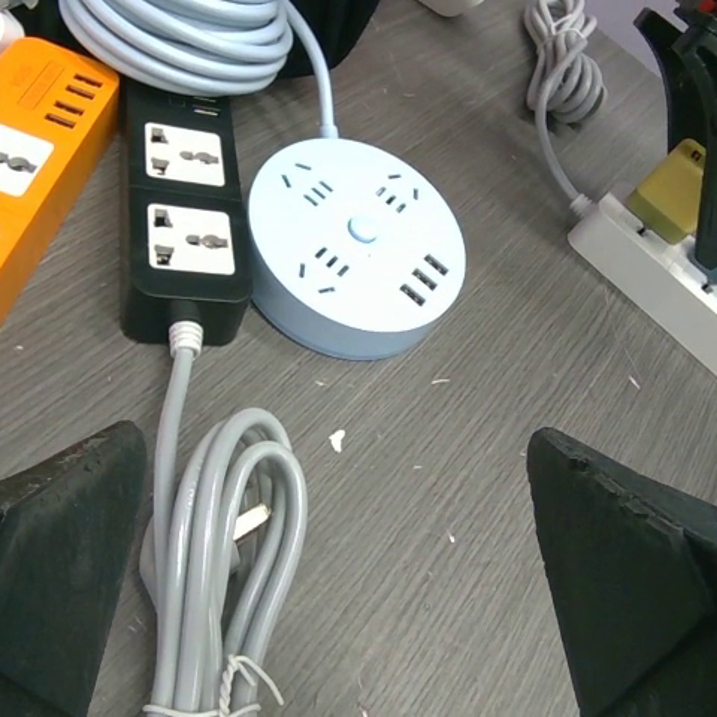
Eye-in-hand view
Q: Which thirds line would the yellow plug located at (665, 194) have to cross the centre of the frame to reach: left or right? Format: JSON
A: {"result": "left"}
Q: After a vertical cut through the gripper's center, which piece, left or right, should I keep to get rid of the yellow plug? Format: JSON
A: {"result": "left"}
